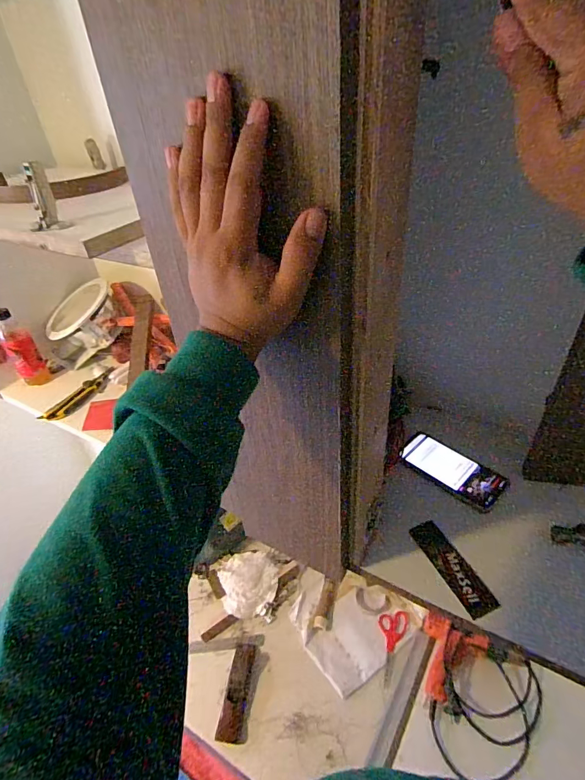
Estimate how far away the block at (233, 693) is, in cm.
97.6
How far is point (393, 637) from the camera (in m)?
1.011
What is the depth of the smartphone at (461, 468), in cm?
66.1
